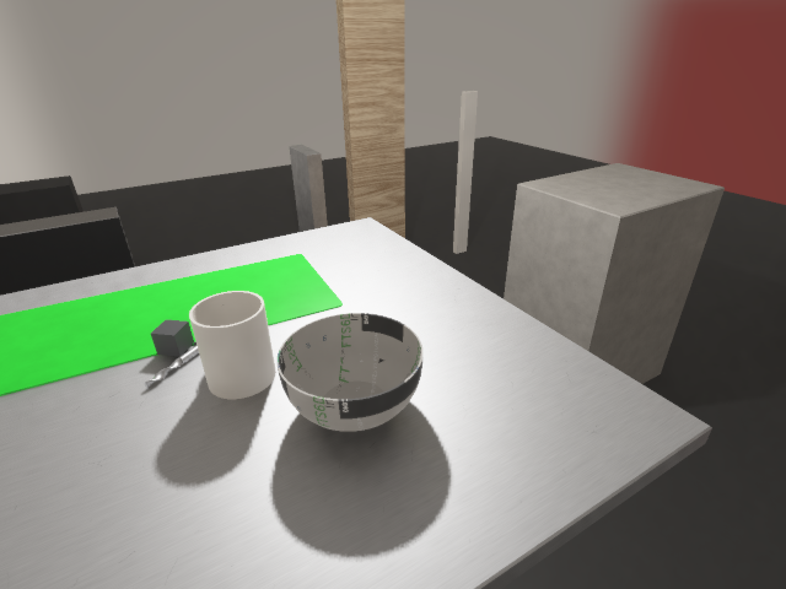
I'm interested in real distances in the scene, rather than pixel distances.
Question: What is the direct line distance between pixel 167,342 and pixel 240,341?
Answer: 154mm

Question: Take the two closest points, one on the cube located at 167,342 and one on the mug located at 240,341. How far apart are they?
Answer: 46mm

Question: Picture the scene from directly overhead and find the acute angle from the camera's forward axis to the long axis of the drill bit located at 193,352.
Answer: 26 deg

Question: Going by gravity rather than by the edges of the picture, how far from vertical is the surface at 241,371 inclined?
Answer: 0 deg

